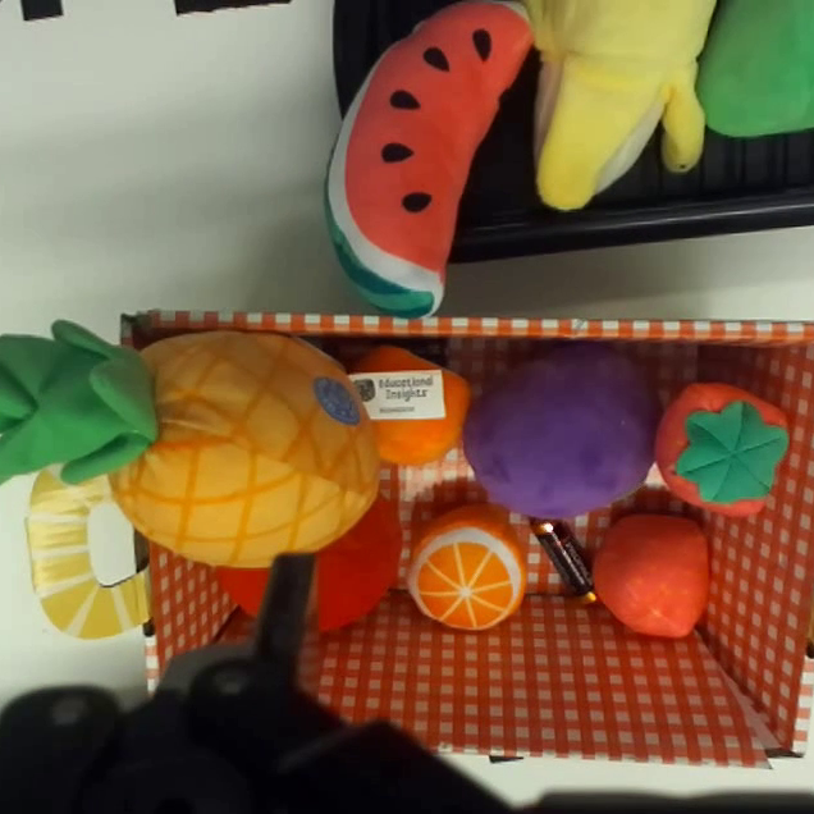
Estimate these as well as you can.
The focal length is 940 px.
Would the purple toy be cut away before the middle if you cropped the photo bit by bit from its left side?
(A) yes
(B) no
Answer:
(B)
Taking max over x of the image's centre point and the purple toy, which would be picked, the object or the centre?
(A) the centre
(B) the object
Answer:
(B)
